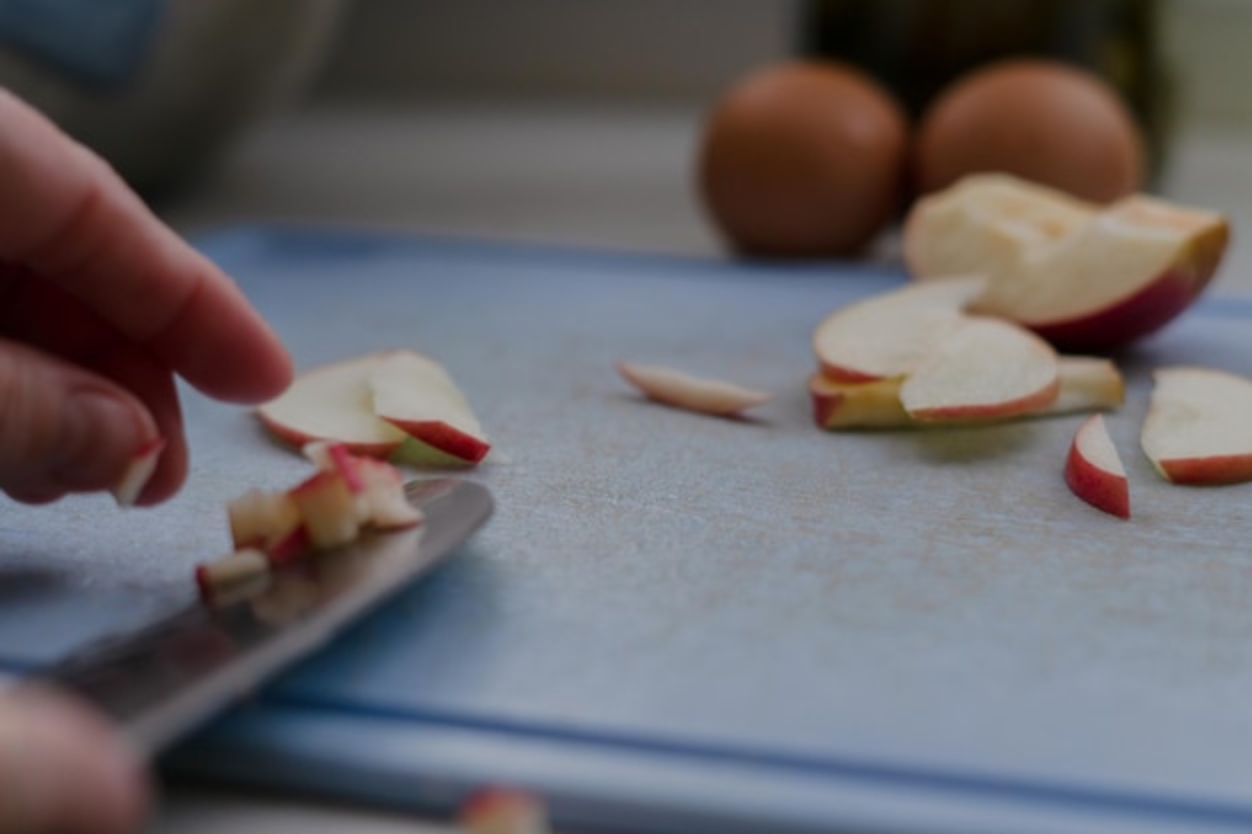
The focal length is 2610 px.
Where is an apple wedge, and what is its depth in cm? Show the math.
Position in the image: (1069, 259)
Edges: (905, 235), (1213, 275)
Size in the image = sqrt((1213 - 905)**2 + (275 - 235)**2) = 311 px
Real size ~ 6.8 cm
Distance from the camera = focal length * real size / size in the image = 2610 * 6.8 / 311 = 57.1 cm
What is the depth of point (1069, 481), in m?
0.486
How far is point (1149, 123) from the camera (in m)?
0.765
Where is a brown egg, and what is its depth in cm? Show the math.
Position in the image: (1033, 131)
Edges: (921, 123), (1143, 139)
Size in the image = sqrt((1143 - 921)**2 + (139 - 123)**2) = 223 px
Real size ~ 5.8 cm
Distance from the camera = focal length * real size / size in the image = 2610 * 5.8 / 223 = 67.9 cm
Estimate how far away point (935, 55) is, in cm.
75.3
